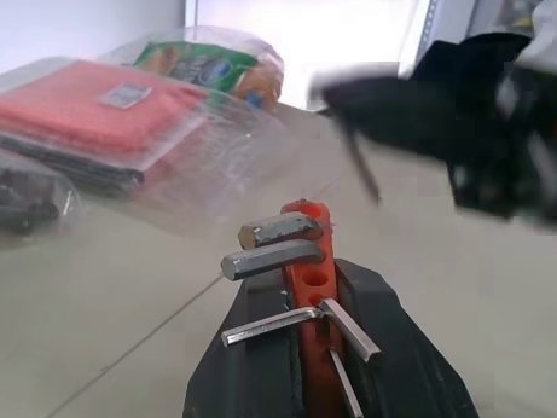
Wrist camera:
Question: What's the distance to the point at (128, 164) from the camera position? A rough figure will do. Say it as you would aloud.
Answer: Forty-three centimetres

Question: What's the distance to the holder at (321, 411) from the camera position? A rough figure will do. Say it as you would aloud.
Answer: Seven centimetres

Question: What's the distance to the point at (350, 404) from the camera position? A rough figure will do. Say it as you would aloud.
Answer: Six centimetres

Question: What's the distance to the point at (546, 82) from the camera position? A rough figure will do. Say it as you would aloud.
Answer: Fifteen centimetres

